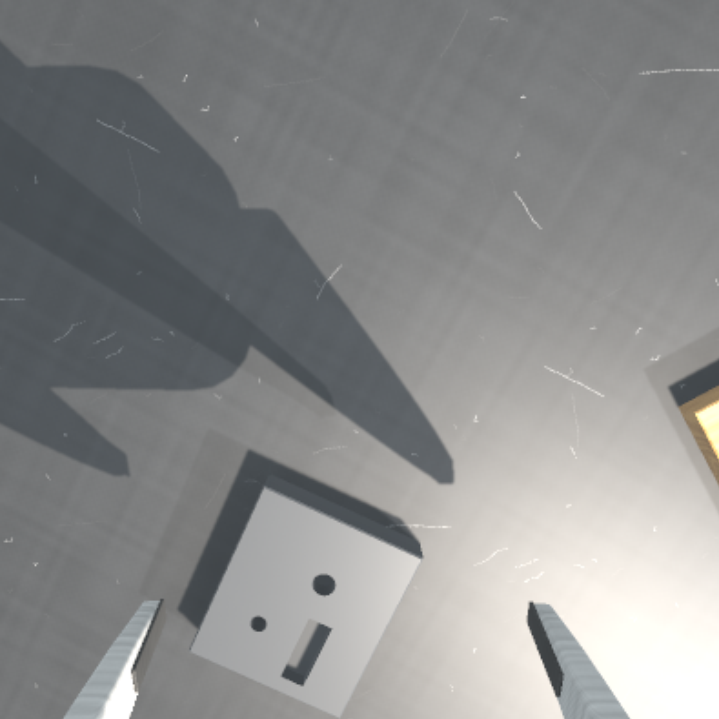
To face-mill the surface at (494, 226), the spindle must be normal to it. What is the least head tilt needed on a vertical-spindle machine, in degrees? 0 deg
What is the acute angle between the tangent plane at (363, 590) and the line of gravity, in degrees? 90 deg
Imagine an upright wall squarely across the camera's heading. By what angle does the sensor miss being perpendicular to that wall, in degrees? 5 deg
